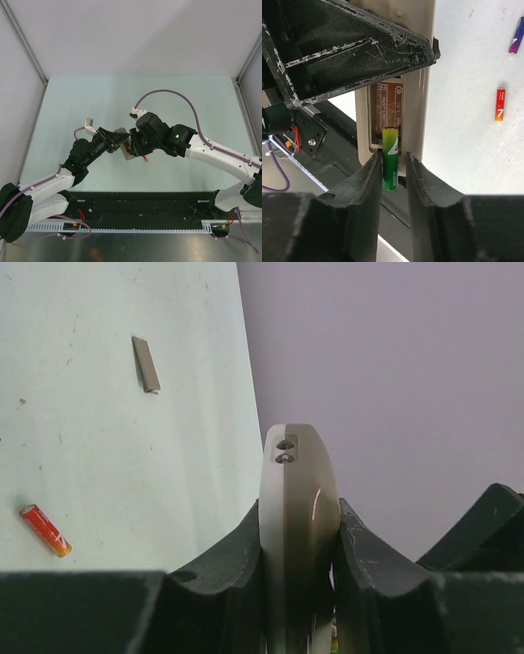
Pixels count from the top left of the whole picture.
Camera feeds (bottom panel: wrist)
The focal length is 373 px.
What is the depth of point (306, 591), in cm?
9.8
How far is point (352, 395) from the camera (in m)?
0.793
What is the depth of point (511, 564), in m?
0.186
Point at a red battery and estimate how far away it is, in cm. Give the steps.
Pixel: (44, 531)
Opposite edges: (25, 508), (68, 554)
Span in the image = √((68 - 25)² + (554 - 508)²) = 63 px
Real span ≈ 4.4 cm
Depth = focal length × real span / span in the image = 373 × 4.4 / 63 = 26.1 cm
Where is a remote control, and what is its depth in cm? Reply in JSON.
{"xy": [296, 466], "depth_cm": 10.4}
